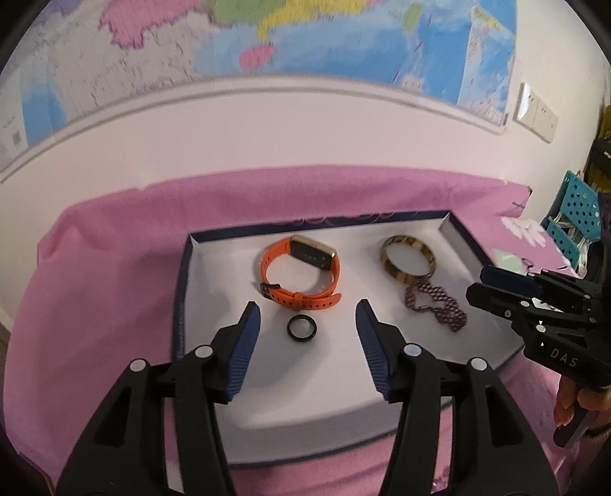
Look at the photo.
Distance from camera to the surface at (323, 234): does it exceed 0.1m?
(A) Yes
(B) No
(A)
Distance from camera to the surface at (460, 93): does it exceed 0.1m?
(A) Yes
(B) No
(A)
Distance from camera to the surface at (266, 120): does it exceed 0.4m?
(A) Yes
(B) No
(B)
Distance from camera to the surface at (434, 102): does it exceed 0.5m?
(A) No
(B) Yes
(A)
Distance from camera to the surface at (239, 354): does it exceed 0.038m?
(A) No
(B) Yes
(B)
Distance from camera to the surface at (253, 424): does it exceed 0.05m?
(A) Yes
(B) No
(A)
